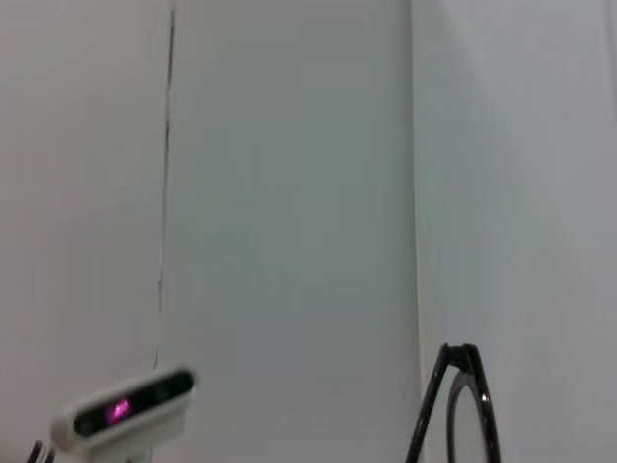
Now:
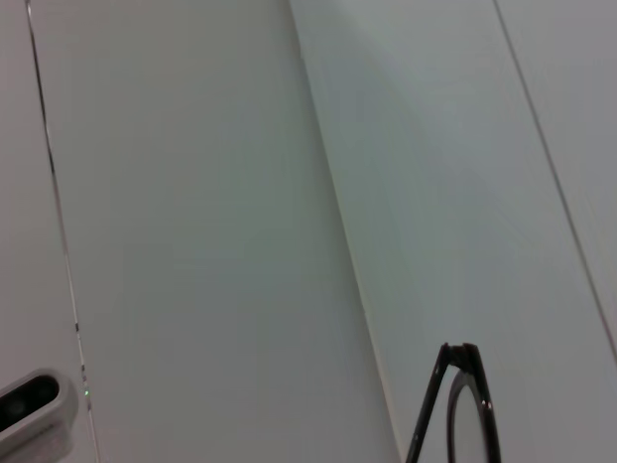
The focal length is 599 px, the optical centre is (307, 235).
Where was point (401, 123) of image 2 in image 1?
[489, 169]
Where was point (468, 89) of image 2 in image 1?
[562, 153]
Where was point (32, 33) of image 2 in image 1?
[170, 24]
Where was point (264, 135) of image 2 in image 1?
[356, 152]
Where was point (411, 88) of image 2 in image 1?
[506, 139]
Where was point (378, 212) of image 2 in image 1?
[449, 246]
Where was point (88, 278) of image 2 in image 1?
[175, 252]
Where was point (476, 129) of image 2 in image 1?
[562, 192]
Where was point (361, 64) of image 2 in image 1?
[463, 105]
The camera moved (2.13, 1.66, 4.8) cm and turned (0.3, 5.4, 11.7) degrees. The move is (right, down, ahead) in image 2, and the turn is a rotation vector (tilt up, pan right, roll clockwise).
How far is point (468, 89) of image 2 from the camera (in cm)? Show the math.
Same point in image 1: (562, 153)
Lens distortion: small
Corrected for the turn = (562, 153) rotated by (-0.3, -5.4, -11.7) degrees = (477, 116)
Shift in y = 116 − 89 = 27 px
Pixels from centre = 116 − 235 = -119 px
Depth = (focal length × move down − pixels from centre × move ahead) ÷ shift = (599 × 1.66 − (-119) × 4.8) ÷ 27 = (994.34 − (-571.2)) ÷ 27 = 1565.54 ÷ 27 = 58.0 cm
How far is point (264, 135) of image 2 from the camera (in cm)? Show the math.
Same point in image 1: (356, 152)
Lens distortion: small
Corrected for the turn = (356, 152) rotated by (-0.3, -5.4, -11.7) degrees = (282, 153)
Shift in x = 282 − 264 = 18 px
Pixels from centre = 282 − 307 = -25 px
Depth = (focal length × move right − pixels from centre × move ahead) ÷ shift = (599 × 2.13 − (-25) × 4.8) ÷ 18 = (1275.87 − (-120)) ÷ 18 = 1395.87 ÷ 18 = 77.5 cm
